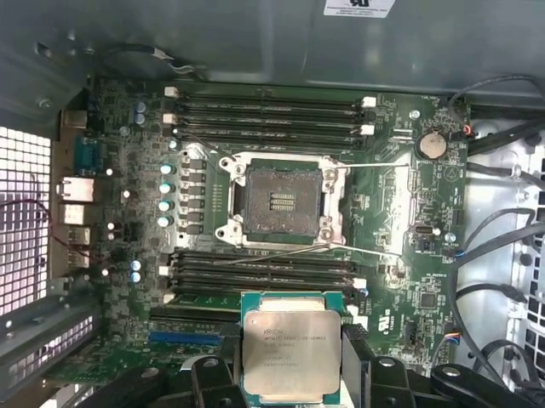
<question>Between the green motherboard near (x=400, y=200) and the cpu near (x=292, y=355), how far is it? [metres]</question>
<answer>Approximately 0.170 meters.</answer>
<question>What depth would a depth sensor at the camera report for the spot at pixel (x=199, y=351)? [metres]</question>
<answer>0.251 meters from the camera.</answer>
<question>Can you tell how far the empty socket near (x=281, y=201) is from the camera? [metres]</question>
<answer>Close to 0.267 meters.</answer>
